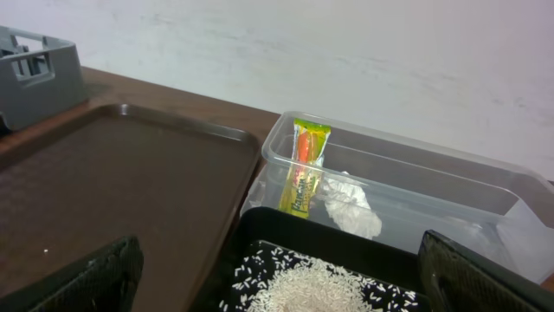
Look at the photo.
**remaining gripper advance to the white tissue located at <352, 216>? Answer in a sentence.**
Counting only the direction the gripper points, the white tissue located at <352, 216> is ahead of the jaw tips by 19.7 centimeters.

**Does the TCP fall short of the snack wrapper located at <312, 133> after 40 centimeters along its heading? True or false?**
false

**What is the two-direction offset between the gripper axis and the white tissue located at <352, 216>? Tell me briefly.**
You'd move 9.0 centimeters right and 13.0 centimeters down.

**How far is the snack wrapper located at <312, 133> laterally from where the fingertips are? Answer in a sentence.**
The lateral move that lines the hand up with the snack wrapper located at <312, 133> is 4.6 centimeters right.

